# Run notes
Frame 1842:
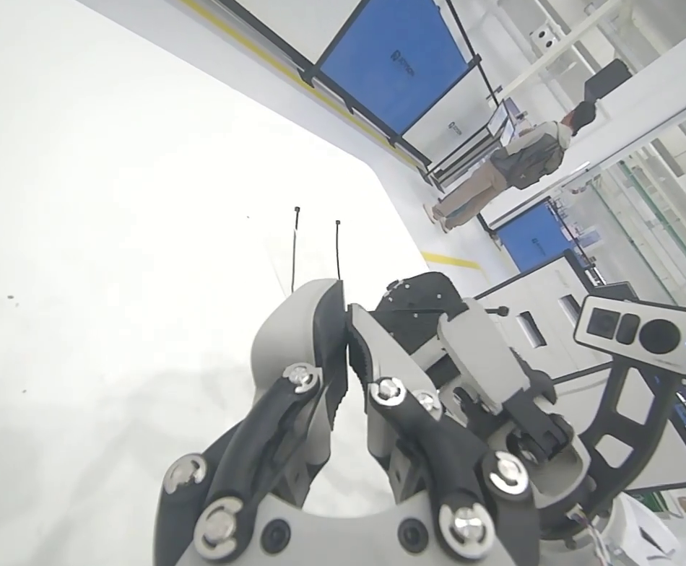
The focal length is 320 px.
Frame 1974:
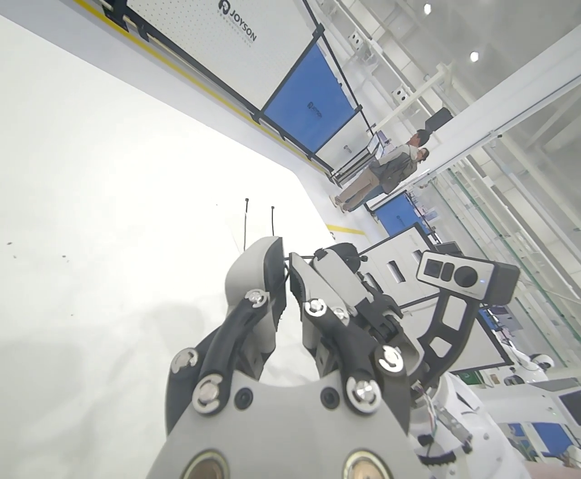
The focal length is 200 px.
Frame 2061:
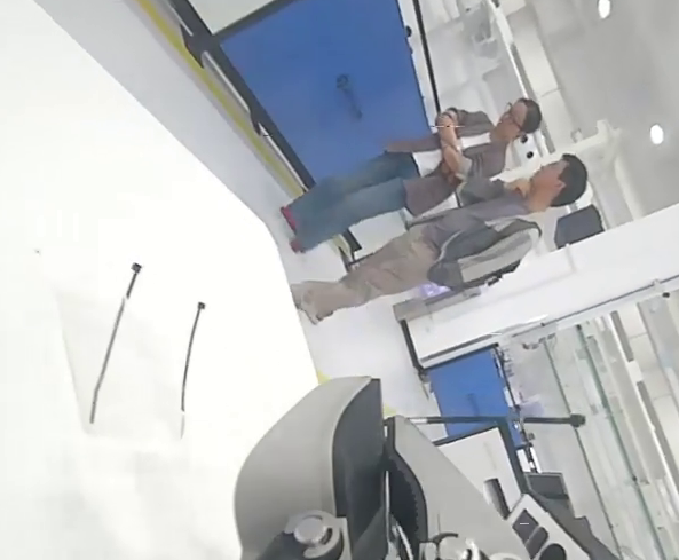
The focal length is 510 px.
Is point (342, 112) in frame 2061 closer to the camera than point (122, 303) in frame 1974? no
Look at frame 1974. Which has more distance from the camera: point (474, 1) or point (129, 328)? point (474, 1)
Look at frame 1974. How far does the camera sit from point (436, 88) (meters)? approx. 3.194 metres
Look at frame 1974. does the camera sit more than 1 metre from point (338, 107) yes
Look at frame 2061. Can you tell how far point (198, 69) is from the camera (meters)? approx. 2.650 metres
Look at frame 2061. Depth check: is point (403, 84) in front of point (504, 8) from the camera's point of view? yes
